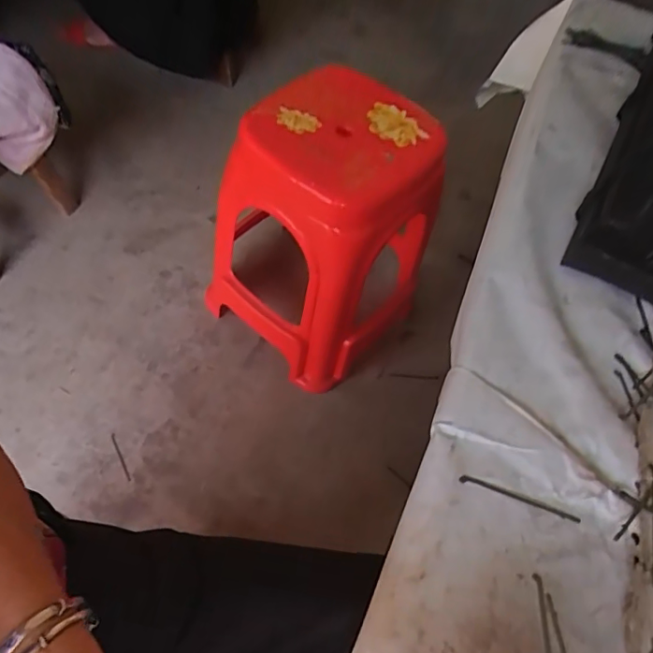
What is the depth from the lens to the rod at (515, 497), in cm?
46.8
